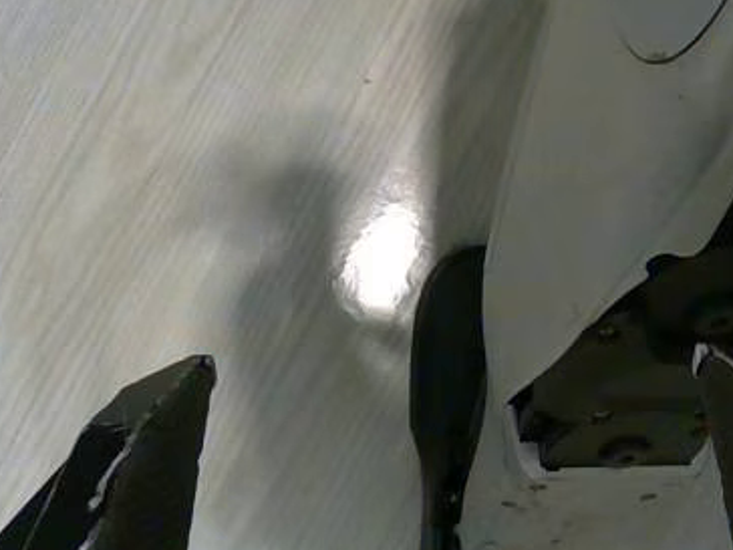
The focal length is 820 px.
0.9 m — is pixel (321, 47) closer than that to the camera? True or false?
true
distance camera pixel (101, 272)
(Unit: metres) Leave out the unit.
0.473
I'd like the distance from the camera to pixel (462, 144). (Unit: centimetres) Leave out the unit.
48.3
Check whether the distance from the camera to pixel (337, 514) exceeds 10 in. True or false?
true
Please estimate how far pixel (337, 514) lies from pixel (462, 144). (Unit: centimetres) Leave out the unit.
22.7
